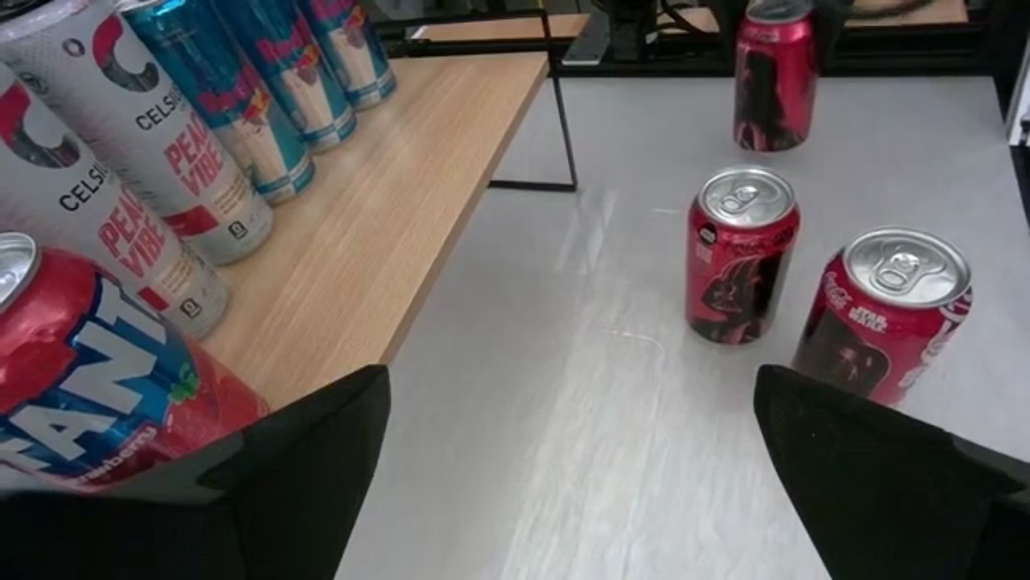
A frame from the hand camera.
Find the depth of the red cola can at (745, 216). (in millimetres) The camera is 299 millimetres from the red cola can at (745, 216).
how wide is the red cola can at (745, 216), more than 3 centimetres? yep
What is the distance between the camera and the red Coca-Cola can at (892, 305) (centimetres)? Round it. It's roughly 25 centimetres from the lens.
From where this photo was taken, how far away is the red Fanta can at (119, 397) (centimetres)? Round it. 16 centimetres, roughly.
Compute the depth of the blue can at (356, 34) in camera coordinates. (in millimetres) Close to 382 millimetres.
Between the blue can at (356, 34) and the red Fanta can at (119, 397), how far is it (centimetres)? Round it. That's roughly 32 centimetres.
